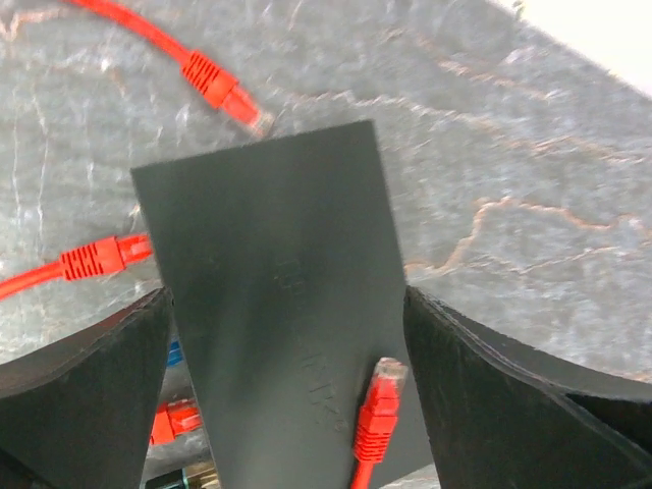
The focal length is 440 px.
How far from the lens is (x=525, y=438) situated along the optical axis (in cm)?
7.4

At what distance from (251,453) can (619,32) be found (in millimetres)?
306

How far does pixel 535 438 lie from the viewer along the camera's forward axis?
72 mm

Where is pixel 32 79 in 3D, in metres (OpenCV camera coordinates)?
(-0.113, -0.063, 0.159)

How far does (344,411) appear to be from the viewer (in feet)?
0.622

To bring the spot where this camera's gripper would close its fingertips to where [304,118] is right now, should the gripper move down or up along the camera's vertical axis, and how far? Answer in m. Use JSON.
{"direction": "up", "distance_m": 0.075}

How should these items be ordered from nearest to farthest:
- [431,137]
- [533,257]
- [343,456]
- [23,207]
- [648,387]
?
[648,387]
[23,207]
[343,456]
[431,137]
[533,257]

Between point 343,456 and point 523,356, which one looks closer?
point 523,356

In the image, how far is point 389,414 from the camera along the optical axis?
0.184 meters

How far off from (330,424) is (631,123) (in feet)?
0.831

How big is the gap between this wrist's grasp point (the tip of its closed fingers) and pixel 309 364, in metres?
0.046

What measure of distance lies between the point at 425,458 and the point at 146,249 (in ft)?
0.518

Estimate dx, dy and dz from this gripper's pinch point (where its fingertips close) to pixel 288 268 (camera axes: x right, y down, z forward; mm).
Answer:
(-2, -8, 26)

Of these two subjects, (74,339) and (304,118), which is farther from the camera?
(304,118)

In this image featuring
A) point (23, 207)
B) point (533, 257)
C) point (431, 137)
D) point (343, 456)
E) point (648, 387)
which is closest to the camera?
point (648, 387)

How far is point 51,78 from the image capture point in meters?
0.162

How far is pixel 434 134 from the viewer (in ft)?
0.747

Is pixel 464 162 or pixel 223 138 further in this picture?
pixel 464 162

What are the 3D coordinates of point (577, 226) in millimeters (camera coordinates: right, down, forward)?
(146, -10, 268)

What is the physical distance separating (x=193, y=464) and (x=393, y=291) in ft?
0.384

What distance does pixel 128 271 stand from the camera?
17.6cm

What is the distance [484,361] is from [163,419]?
0.134 m

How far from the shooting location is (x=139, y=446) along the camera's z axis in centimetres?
11.2

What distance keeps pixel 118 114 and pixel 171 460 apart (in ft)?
0.489

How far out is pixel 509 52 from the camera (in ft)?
0.798

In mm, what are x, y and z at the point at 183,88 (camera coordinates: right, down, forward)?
(-60, -66, 181)

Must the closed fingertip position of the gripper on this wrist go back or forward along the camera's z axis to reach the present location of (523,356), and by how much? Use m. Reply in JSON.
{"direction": "back", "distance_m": 0.057}
